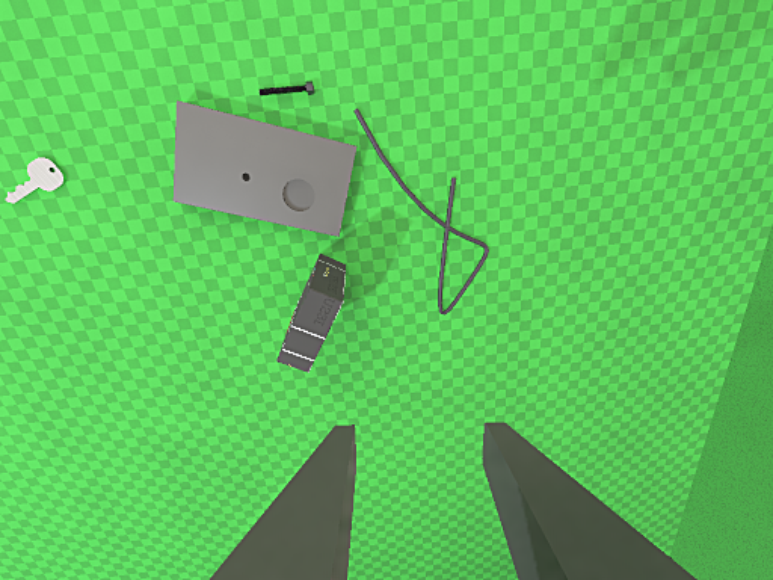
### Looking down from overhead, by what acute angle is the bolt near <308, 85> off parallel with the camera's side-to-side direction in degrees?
5

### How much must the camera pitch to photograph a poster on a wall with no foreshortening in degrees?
67

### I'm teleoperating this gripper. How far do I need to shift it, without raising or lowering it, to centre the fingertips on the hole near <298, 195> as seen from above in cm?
7.3

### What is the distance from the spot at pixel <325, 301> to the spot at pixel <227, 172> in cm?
12.5

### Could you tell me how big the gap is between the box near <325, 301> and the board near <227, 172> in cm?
2.1

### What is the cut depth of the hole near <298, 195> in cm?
0.4

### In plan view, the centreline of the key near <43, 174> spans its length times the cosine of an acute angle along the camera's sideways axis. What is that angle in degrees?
29

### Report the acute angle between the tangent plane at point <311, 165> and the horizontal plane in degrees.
0

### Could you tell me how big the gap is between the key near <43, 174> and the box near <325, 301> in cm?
19.5

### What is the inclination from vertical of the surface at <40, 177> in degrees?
89

